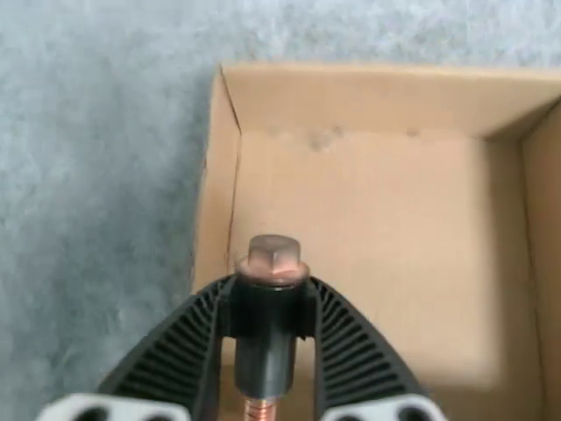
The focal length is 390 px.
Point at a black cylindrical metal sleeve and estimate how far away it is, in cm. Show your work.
Pixel: (269, 310)
Edge pixels: (257, 398), (268, 287)
Size in pixels = sqrt((268 - 257)^2 + (398 - 287)^2) = 112 px
Physical size ≈ 3.3 cm
Depth = focal length * physical size / size in pixels = 390 * 3.3 / 112 = 11.5 cm
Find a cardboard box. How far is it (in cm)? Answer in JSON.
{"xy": [412, 179], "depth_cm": 20.5}
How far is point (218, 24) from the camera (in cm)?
24.0
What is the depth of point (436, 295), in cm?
18.8
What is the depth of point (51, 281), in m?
0.205
